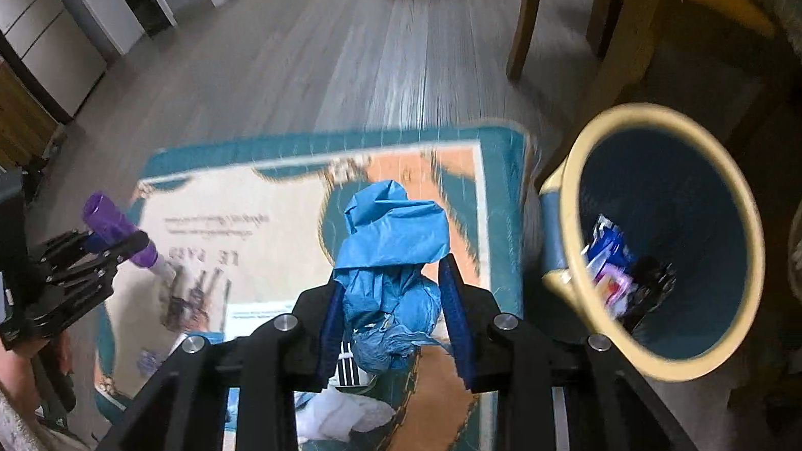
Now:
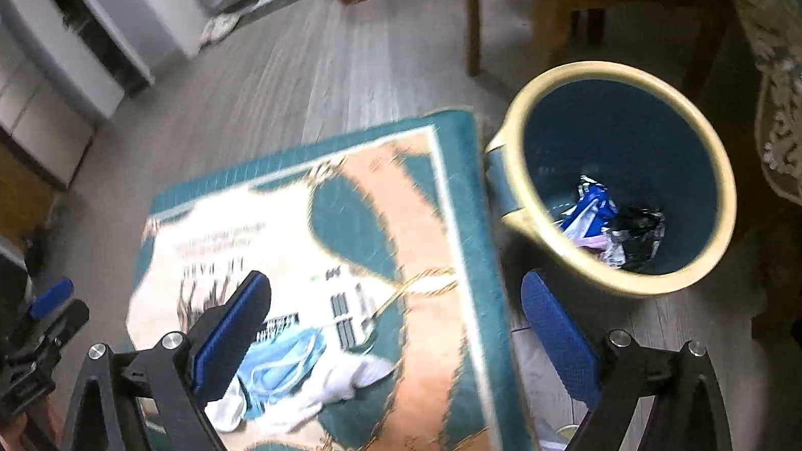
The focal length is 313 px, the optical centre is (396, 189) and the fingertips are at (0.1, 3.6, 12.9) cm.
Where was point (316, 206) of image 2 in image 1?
[330, 211]
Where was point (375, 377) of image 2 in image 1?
[375, 426]
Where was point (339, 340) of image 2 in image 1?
[339, 378]
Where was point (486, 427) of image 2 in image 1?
out of view
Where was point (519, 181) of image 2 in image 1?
[571, 236]
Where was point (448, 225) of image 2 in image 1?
[481, 268]
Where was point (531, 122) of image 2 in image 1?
[589, 162]
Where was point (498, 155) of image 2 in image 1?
[554, 200]
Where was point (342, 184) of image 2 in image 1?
[364, 190]
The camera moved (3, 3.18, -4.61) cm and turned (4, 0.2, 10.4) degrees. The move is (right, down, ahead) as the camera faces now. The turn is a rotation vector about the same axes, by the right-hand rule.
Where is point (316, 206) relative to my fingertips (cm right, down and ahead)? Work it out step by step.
Match in image 1: (330, 211)
Lens distortion: small
Corrected for the turn = (330, 211) rotated by (-4, -0.2, -10.4) degrees = (335, 245)
Shift in y = 245 - 206 = 39 px
Pixels from centre = 245 - 189 = 56 px
Depth = (focal length * move down - pixels from centre * move ahead) / shift = (313 * 3.18 - 56 * (-4.61)) / 39 = (995.34 - (-258.16)) / 39 = 1253.5 / 39 = 32.1 cm
Right of the camera: about -8.4 cm
Down from the camera: about 1.9 cm
Offset = (right, down, depth) - fingertips = (-8.4, 1.9, 32.1) - (0.1, 3.6, 12.9) = (-8.5, -1.7, 19.2) cm
Would the fingertips close on that exact spot? no
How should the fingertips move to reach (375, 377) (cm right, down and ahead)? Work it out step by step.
Match in image 1: (375, 426)
Lens distortion: too large to triangulate
Depth: about 20.1 cm
Right of the camera: about -1.5 cm
Down from the camera: about 13.9 cm
Offset = (right, down, depth) - fingertips = (-1.5, 13.9, 20.1) - (0.1, 3.6, 12.9) = (-1.6, 10.3, 7.2) cm
Would the fingertips close on that exact spot? no
